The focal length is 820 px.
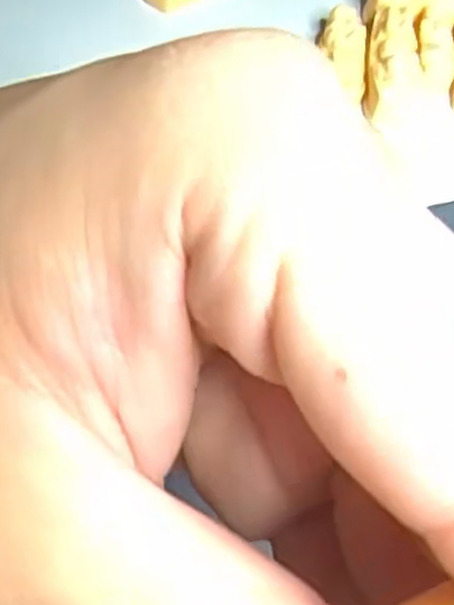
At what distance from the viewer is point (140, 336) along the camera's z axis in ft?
0.28

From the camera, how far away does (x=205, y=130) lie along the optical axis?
0.240ft

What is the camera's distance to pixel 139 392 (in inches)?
3.47

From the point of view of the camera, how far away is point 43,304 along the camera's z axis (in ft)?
0.27

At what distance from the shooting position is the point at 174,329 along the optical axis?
0.274 feet

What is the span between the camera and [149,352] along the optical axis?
85 millimetres

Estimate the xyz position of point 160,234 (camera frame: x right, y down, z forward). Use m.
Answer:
(-0.006, -0.007, 0.077)

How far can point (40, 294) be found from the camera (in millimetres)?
81

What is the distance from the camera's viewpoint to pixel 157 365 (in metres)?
0.09

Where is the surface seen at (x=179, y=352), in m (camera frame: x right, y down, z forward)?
(-0.005, 0.005, 0.086)

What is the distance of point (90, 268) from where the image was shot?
8.1cm
